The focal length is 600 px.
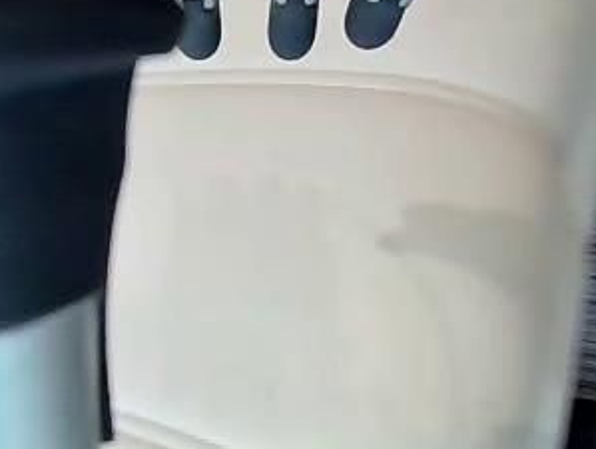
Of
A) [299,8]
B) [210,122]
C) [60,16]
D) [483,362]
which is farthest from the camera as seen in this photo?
[210,122]

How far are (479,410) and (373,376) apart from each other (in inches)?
1.65

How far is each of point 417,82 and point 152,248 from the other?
0.174 m

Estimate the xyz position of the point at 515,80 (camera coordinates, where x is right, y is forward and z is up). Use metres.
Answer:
(0.097, 0.288, 0.066)

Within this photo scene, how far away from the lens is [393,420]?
26.5cm

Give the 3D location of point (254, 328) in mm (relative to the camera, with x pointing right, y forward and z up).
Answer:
(-23, 305, -52)

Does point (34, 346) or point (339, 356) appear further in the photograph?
point (339, 356)

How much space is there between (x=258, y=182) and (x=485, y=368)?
140 mm

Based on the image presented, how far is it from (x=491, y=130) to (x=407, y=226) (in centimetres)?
5.7

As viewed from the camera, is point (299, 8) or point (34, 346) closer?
point (34, 346)

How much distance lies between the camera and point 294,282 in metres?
0.301

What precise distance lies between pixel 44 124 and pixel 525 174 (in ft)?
0.840

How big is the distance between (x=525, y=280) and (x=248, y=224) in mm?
133

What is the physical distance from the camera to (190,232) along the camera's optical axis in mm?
341

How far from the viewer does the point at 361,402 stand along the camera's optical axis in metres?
0.272

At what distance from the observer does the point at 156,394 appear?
0.323 metres

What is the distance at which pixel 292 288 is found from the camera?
0.301 meters

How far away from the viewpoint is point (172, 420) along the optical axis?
0.314 m

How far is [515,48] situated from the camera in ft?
0.955

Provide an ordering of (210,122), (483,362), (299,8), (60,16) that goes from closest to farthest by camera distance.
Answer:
(60,16) → (299,8) → (483,362) → (210,122)

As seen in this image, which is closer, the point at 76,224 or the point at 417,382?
the point at 76,224

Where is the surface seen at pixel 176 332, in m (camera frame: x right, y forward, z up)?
(-0.067, 0.328, -0.059)

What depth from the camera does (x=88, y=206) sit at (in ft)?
0.201
